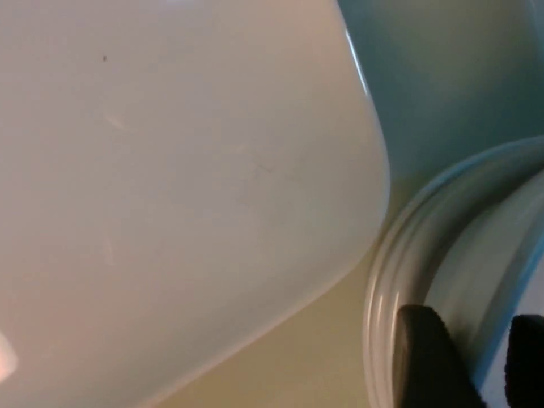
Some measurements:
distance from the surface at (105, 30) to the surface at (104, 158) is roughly 1.3 inches
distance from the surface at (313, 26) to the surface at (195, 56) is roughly 1.4 inches
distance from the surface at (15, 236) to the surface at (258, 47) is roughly 3.3 inches
